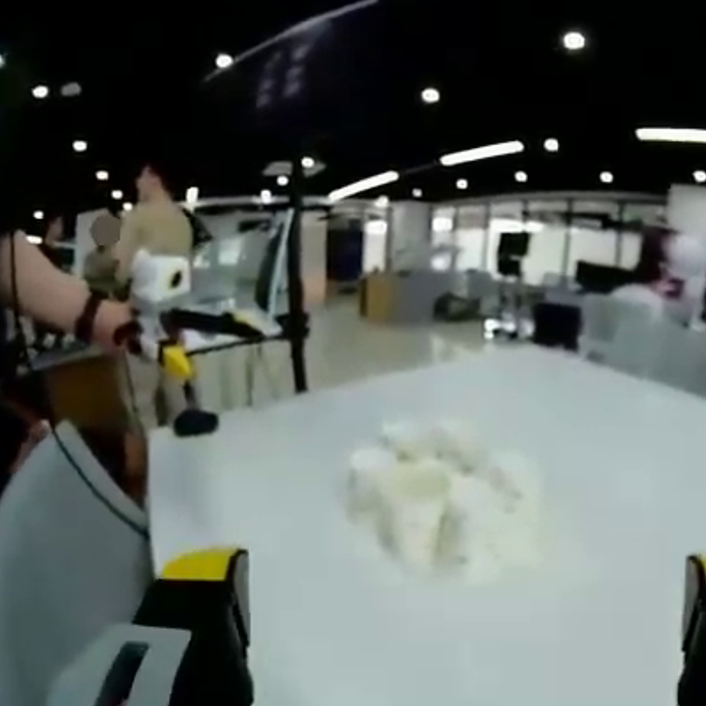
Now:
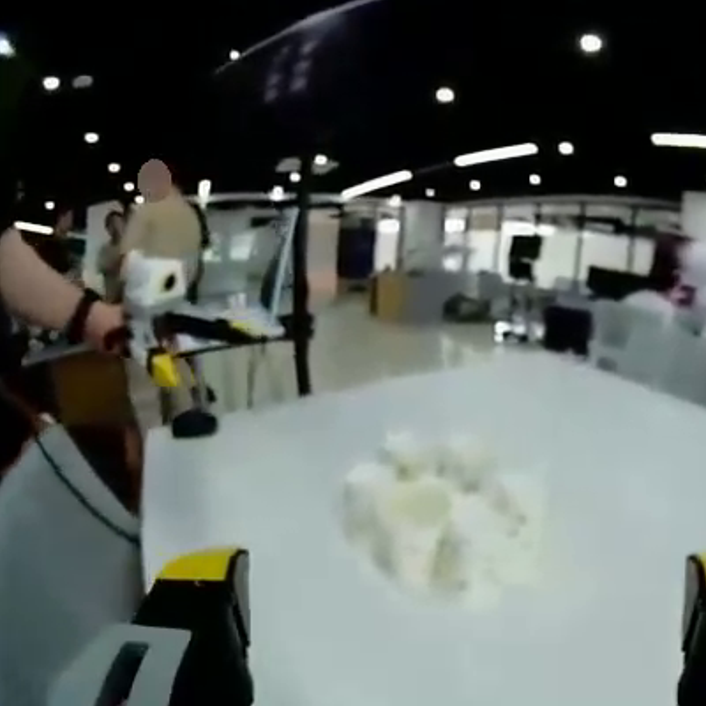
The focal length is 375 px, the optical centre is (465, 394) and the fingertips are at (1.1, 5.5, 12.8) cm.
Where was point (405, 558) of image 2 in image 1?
[407, 533]
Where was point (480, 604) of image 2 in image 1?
[480, 582]
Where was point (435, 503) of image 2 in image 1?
[435, 484]
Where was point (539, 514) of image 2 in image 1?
[535, 497]
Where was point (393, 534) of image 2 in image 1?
[396, 510]
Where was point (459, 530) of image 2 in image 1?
[459, 506]
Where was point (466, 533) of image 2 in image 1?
[466, 509]
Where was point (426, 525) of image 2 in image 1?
[427, 500]
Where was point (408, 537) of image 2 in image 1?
[411, 512]
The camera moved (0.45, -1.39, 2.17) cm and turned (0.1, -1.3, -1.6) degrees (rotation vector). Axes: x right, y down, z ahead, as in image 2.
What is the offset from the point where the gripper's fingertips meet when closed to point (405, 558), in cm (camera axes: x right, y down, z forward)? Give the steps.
Same point in image 1: (407, 533)
Lens distortion: too large to triangulate
Depth by eye ≈ 30.9 cm
Right of the camera ≈ -5.4 cm
Down from the camera ≈ 14.7 cm
From the fingertips = (right, down, depth) − fingertips = (-5.4, 14.7, 30.9) − (1.1, 5.5, 12.8) = (-6.5, 9.2, 18.1) cm
Is that point where the fingertips would close? no
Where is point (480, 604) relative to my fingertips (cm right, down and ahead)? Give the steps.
Same point in image 1: (480, 582)
Lens distortion: too large to triangulate
Depth by eye ≈ 31.4 cm
Right of the camera ≈ 1.4 cm
Down from the camera ≈ 19.8 cm
From the fingertips = (right, down, depth) − fingertips = (1.4, 19.8, 31.4) − (1.1, 5.5, 12.8) = (0.3, 14.3, 18.6) cm
Is that point where the fingertips would close? no
